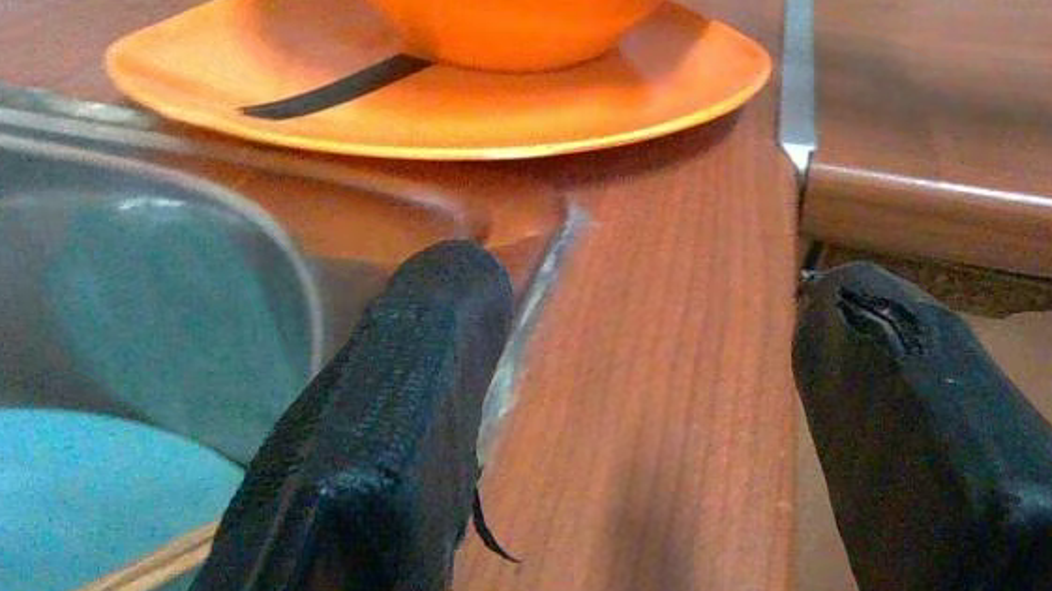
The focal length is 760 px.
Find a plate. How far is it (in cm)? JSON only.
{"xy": [445, 90], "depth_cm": 27.7}
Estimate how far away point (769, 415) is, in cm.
17.0
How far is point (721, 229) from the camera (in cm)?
22.8
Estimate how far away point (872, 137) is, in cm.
28.8
